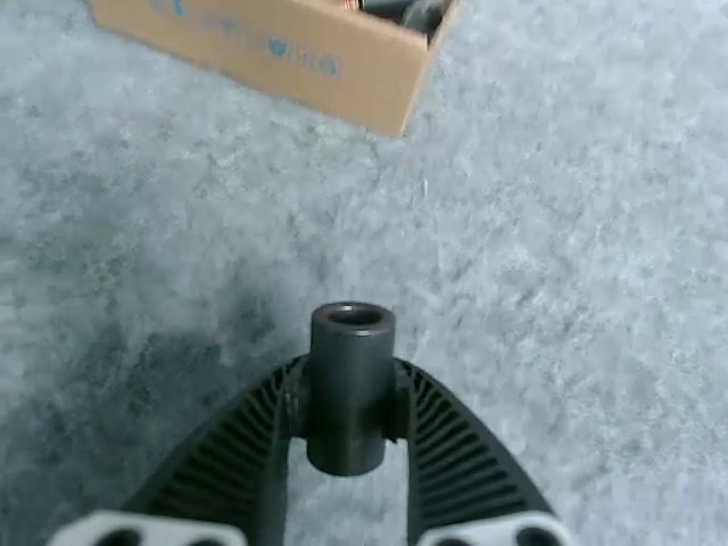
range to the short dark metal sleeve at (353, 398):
10.9 cm
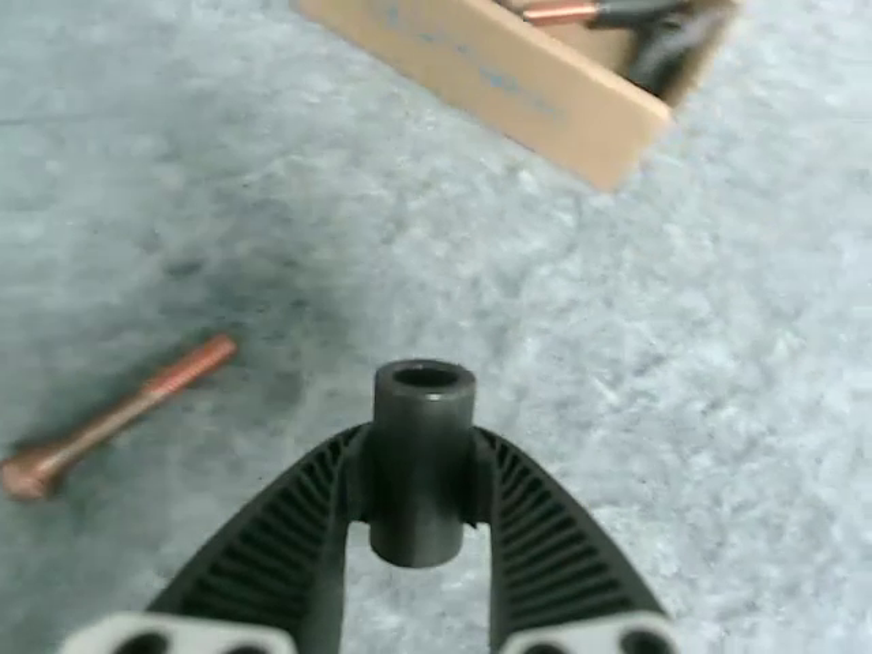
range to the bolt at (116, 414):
19.0 cm
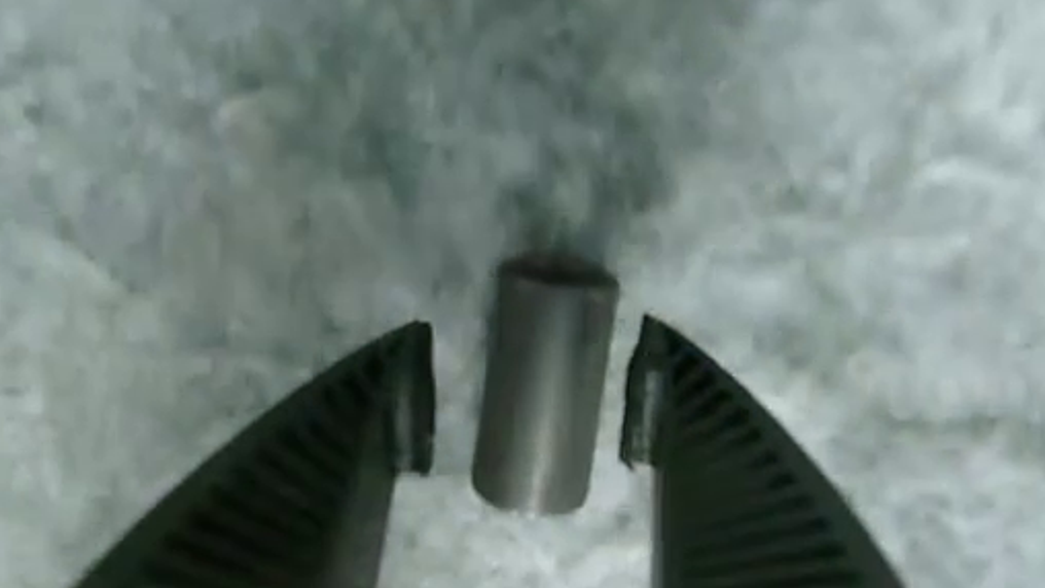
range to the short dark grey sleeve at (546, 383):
12.9 cm
